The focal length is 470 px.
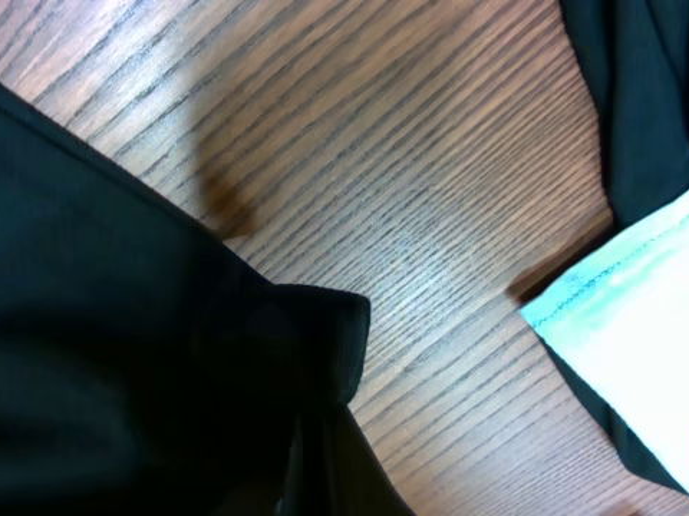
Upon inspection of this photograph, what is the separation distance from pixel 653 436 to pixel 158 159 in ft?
0.802

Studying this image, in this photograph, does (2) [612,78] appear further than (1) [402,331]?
No

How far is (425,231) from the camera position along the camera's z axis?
0.175 metres

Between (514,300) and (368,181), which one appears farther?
(514,300)

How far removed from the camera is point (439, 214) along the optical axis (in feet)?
0.568

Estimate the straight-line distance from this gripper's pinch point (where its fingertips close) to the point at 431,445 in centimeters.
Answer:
15.1

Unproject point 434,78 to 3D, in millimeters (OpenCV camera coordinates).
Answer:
(29, -58, 151)

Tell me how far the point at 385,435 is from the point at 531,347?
77 millimetres

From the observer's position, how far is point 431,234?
176mm

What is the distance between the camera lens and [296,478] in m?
0.066

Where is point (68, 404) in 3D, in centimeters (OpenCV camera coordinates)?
(-10.9, 5.8, 17.5)

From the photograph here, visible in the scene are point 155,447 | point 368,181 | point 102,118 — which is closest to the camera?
point 102,118

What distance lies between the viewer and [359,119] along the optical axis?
0.501ft

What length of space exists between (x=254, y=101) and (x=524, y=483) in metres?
0.234

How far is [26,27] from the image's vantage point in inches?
4.89

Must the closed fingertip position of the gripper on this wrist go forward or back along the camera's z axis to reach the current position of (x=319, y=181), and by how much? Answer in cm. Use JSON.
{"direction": "forward", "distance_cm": 6.5}

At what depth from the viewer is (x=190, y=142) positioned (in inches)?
5.75

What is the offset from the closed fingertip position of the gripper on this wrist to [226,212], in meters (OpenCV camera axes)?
(-0.034, -0.050, 0.064)

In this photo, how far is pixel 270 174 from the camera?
0.155 meters

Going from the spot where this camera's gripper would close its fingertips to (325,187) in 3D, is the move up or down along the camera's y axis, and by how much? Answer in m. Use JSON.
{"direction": "up", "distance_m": 0.059}

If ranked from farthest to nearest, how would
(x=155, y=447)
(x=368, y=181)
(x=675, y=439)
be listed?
(x=675, y=439)
(x=155, y=447)
(x=368, y=181)

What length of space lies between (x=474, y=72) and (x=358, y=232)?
0.065m

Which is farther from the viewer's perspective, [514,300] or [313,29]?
[514,300]

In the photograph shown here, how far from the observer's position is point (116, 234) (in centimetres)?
15.3

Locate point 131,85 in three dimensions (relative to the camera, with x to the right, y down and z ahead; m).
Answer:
(-0.064, -0.052, 0.136)

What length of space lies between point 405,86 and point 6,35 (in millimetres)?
119

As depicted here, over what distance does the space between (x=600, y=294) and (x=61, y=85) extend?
0.200 metres
